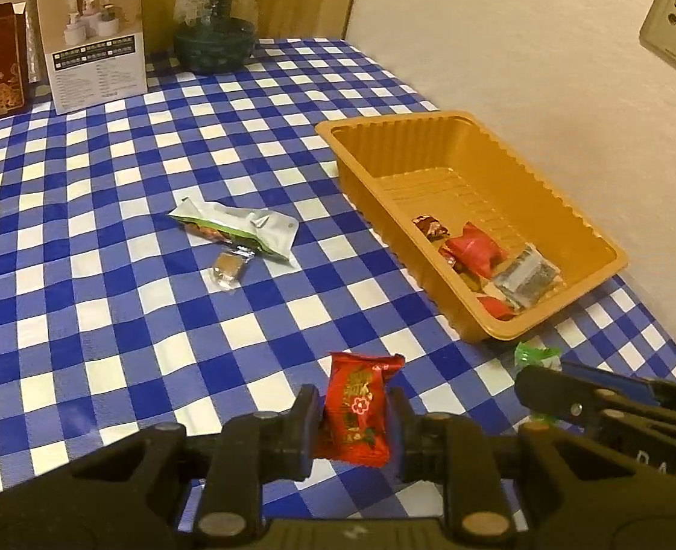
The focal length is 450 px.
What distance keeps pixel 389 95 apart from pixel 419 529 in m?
0.660

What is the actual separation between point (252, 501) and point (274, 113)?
1.774ft

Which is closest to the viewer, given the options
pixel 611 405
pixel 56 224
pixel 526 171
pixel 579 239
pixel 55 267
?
pixel 611 405

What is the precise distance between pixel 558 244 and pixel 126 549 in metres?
0.462

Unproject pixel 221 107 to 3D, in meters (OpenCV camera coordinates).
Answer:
(-0.151, -0.215, 0.536)

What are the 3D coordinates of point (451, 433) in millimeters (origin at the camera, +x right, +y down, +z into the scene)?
(24, 34, 90)

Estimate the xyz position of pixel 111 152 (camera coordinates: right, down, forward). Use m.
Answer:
(-0.254, -0.138, 0.447)

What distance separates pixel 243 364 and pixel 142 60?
433mm

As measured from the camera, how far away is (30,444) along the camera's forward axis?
0.766 ft

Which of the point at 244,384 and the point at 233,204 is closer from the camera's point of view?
the point at 244,384

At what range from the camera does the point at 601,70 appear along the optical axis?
15.65 inches

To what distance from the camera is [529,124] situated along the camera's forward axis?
0.510m

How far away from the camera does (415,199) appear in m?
0.470

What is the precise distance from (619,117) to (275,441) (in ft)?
1.600

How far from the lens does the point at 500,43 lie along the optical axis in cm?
50.6

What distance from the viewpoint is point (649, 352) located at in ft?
1.246

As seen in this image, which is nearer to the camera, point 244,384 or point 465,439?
point 465,439

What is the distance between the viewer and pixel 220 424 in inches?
10.86

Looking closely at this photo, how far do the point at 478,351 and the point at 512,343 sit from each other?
3.7cm

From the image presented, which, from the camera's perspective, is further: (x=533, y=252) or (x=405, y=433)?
(x=533, y=252)

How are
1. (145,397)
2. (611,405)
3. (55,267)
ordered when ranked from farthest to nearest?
(55,267), (145,397), (611,405)

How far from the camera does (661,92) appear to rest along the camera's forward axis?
345mm

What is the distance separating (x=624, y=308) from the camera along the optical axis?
415 millimetres
